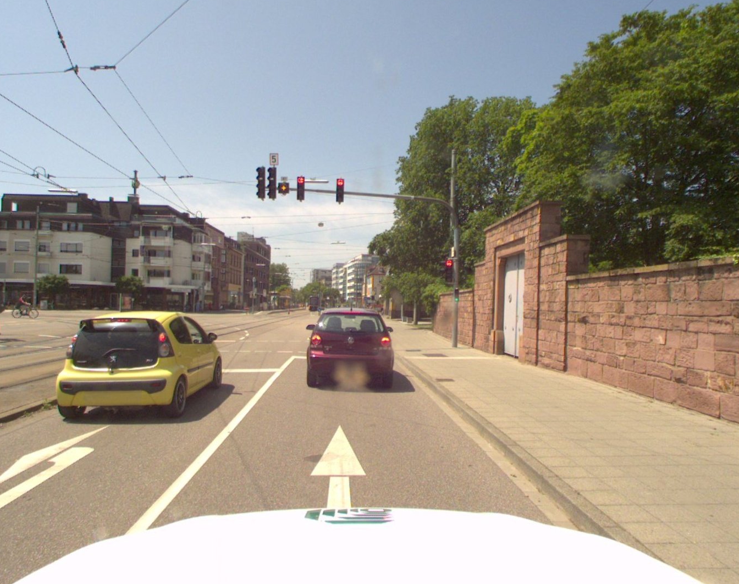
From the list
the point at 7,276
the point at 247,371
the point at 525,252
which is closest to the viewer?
the point at 247,371

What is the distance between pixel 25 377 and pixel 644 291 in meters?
11.3

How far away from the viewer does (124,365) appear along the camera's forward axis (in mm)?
6836

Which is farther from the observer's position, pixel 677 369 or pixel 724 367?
pixel 677 369

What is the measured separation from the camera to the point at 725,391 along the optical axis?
21.9ft

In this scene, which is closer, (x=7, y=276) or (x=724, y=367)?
(x=724, y=367)

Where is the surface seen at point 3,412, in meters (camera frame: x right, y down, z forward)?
(-4.98, 1.61, 6.91)

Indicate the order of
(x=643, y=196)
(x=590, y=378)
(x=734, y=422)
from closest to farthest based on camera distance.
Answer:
(x=734, y=422)
(x=590, y=378)
(x=643, y=196)

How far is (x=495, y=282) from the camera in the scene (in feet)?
54.5

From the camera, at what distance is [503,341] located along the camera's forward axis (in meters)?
16.2

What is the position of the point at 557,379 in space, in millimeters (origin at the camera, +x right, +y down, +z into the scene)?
(3460, 1613, 10085)

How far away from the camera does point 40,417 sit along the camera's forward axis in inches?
277

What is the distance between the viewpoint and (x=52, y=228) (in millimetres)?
67616

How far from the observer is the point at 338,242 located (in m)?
62.9

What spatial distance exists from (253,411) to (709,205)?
1593 cm

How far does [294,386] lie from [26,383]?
4.94 m

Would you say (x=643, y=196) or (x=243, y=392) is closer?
(x=243, y=392)

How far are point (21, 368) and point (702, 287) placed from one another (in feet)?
42.4

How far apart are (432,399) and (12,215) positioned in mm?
75566

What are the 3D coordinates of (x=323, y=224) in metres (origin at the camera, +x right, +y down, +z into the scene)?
(-4.23, -5.81, 46.72)

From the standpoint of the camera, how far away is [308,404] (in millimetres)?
8048

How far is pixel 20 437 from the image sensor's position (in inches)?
234

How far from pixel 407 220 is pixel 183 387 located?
84.0ft
